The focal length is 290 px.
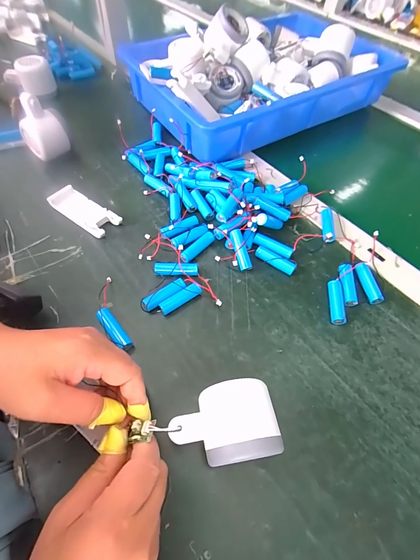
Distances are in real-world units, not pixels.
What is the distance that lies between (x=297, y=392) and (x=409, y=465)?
104 millimetres

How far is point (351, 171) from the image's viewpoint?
0.600 metres

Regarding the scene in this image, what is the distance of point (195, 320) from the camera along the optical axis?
310 millimetres

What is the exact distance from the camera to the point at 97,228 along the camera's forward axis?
0.363 m

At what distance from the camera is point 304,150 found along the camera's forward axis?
53.0 centimetres

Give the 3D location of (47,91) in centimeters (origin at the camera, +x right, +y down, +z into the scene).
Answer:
(-31.3, -36.1, 54.3)

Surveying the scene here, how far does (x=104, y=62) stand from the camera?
0.593 metres

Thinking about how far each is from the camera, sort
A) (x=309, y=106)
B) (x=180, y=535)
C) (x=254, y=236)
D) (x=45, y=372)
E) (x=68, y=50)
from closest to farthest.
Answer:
1. (x=45, y=372)
2. (x=180, y=535)
3. (x=254, y=236)
4. (x=309, y=106)
5. (x=68, y=50)

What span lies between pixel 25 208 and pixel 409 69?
1.161 meters

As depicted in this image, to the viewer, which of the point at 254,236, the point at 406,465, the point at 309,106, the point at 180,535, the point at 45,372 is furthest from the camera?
the point at 309,106

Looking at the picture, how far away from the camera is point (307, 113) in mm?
461

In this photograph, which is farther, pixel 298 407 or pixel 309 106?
pixel 309 106

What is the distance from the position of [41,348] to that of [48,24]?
2.919 ft

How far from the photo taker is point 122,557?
155 millimetres

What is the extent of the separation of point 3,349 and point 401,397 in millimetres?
342

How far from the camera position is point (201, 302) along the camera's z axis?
32.2cm

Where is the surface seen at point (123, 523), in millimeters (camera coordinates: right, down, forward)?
(-51, 142, 163)

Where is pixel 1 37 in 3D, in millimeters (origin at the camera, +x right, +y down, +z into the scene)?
(-495, -573, 671)

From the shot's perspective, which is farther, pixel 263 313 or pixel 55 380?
pixel 263 313

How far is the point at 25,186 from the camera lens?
0.416m

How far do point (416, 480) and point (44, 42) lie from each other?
3.212 ft

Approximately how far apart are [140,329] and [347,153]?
53.3 centimetres
